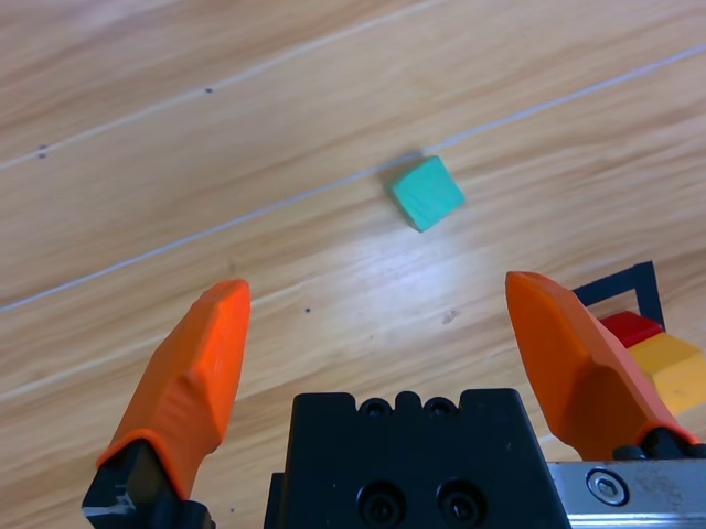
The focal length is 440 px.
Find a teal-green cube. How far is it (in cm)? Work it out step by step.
Position in the image: (427, 193)
Edge pixels: (402, 210), (451, 177)
Apparent span = sqrt((451 - 402)^2 + (210 - 177)^2) = 59 px
True span: about 4.2 cm
Distance = focal length * true span / apparent span = 440 * 4.2 / 59 = 31.3 cm
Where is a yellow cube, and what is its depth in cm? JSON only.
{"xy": [675, 366], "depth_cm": 30.7}
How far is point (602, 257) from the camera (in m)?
0.368
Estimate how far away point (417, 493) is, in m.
0.061
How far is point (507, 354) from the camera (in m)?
0.382
